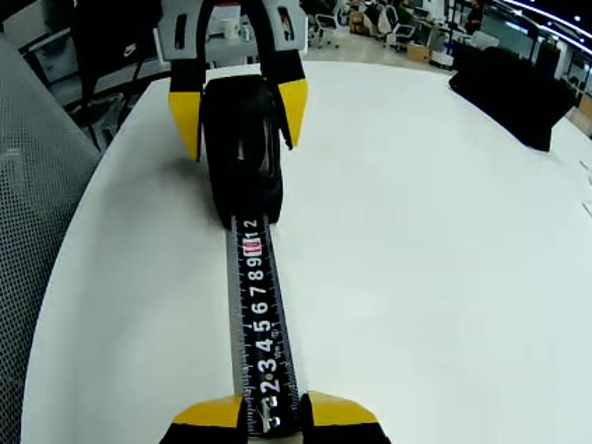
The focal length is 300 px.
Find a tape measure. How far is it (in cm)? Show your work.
Location: (262, 336)
Edge pixels: (233, 330), (284, 322)
Apparent size = sqrt((284 - 233)^2 + (330 - 322)^2) = 52 px
Physical size: about 2.5 cm
Distance from the camera = focal length * physical size / apparent size = 300 * 2.5 / 52 = 14.4 cm
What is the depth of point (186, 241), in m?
0.19
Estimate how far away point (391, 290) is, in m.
0.16
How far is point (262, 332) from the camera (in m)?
0.14
